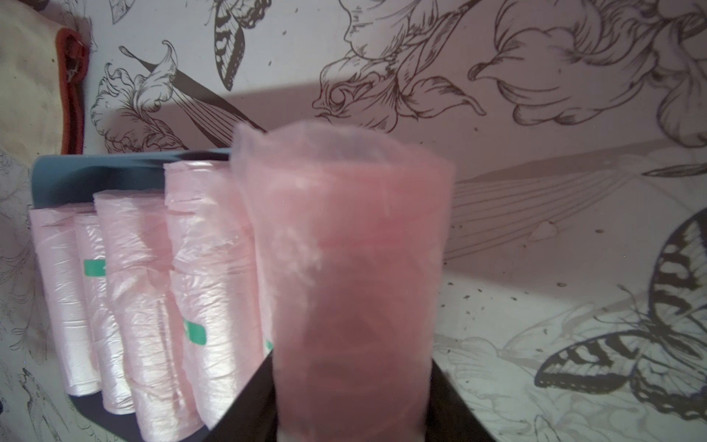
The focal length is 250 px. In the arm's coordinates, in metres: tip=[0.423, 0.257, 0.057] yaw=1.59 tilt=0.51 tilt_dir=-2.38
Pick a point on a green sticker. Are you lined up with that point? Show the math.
Green sticker: pixel (94, 266)
Going straight down, the gripper lands at: (379, 306)
Error right in the picture ≈ -0.167 m
Error up in the picture ≈ 0.016 m
Picture right, in the arm's axes = (cos(yaw), sin(yaw)) = (cos(1.59), sin(1.59)) = (-0.019, 1.000)
Picture up, in the arm's axes = (-sin(yaw), cos(yaw)) = (-1.000, -0.019)
Move = error right × picture right + error up × picture up = -0.167 × (-0.019, 1.000) + 0.016 × (-1.000, -0.019) = (-0.013, -0.167) m
Target = tip + move = (0.423, 0.257) + (-0.013, -0.167) = (0.410, 0.090) m
Length of the move = √((-0.013)² + (-0.167)²) = 0.168 m
Lined up (within 0.02 m)? 0.168 ≥ 0.02, so no
